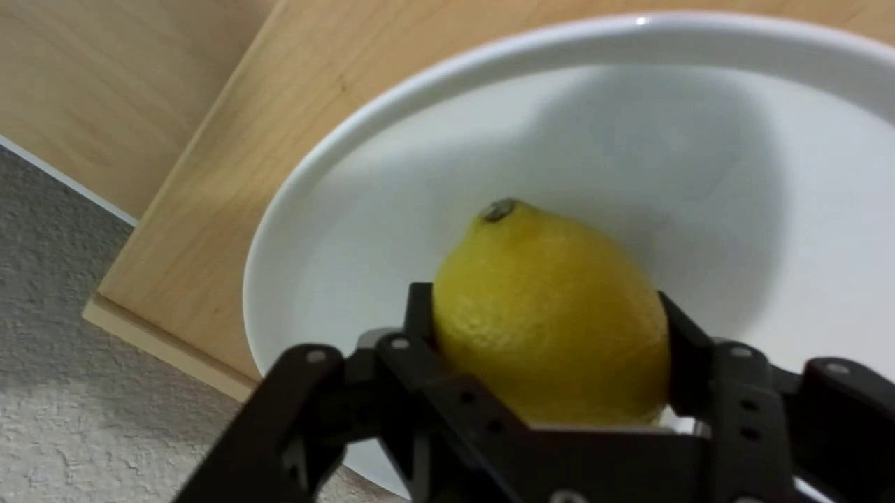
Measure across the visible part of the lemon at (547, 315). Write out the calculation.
Physical size ≈ 7.0 cm
Endpoints: (453, 248), (666, 400)
Size in the image = √((666 - 453)² + (400 - 248)²) = 262 px
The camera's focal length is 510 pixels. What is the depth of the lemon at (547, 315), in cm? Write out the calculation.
Depth = focal length × physical size / size in the image = 510 × 7.0 / 262 = 13.6 cm
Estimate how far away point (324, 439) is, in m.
0.111
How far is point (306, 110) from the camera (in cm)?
15.5
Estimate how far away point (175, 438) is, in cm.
32.7
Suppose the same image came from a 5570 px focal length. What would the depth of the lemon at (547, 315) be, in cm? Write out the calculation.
Depth = focal length × physical size / size in the image = 5570 × 7.0 / 262 = 148.8 cm
